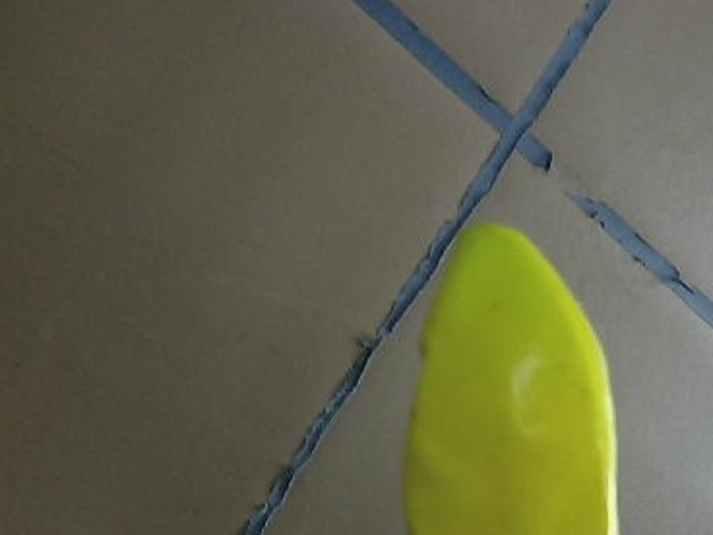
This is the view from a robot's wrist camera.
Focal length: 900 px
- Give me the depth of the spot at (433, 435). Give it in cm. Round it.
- 16cm or so.
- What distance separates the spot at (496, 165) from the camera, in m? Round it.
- 0.39m, roughly.
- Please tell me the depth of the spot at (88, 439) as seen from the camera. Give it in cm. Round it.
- It's roughly 34cm from the lens.
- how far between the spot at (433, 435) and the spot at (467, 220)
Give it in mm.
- Somewhere around 239mm.
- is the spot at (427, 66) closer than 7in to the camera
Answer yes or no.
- No
